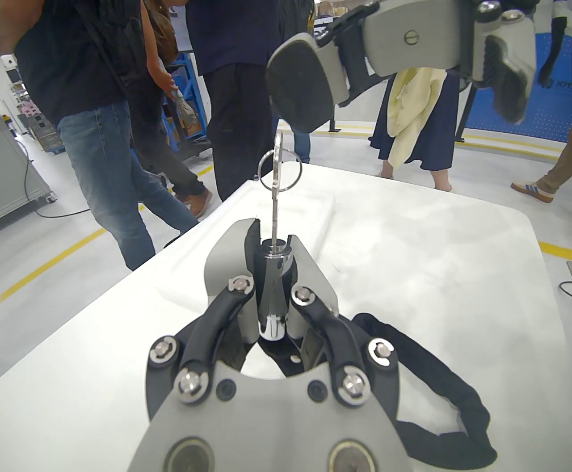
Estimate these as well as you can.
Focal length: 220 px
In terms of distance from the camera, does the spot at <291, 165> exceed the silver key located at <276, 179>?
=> Yes
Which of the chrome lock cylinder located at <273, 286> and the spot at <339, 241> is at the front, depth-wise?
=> The chrome lock cylinder located at <273, 286>
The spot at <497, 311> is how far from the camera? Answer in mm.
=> Approximately 265 mm
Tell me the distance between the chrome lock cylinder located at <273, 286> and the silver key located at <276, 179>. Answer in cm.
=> Approximately 5.2 cm
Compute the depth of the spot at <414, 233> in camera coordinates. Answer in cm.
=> Approximately 39.0 cm
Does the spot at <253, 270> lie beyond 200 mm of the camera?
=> No
